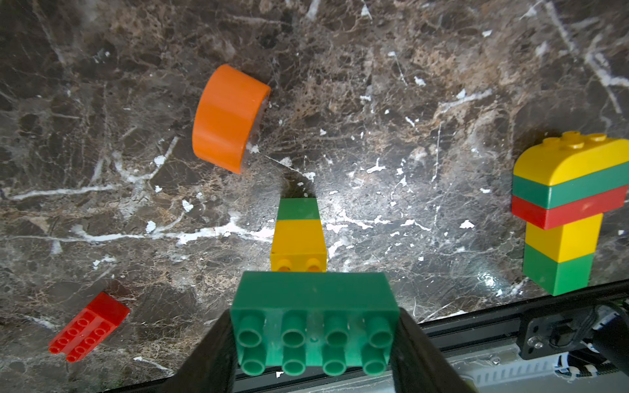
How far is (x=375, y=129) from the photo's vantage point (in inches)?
6.89

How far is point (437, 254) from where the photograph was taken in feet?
0.729

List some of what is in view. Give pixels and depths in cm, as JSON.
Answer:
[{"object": "green oblong brick", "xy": [313, 320], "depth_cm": 8.1}]

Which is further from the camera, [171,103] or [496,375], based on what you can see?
[496,375]

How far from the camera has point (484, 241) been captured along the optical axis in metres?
0.220

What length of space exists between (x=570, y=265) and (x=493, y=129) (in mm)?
137

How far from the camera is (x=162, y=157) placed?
172mm

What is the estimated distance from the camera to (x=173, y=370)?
25.8 centimetres

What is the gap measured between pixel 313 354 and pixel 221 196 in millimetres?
141

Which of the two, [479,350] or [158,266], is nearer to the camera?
[158,266]

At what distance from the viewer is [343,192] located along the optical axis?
192 millimetres

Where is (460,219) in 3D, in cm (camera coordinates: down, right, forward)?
(2.0, 14.2, 20.9)

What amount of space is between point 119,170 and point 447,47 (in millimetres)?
264

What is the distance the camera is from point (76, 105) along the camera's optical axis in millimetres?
156

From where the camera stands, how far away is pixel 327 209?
0.647 feet

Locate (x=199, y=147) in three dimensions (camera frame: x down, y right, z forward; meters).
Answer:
(-0.030, -0.072, 0.140)

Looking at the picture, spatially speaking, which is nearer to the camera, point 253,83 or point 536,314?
point 253,83

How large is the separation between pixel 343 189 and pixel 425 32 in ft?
0.395
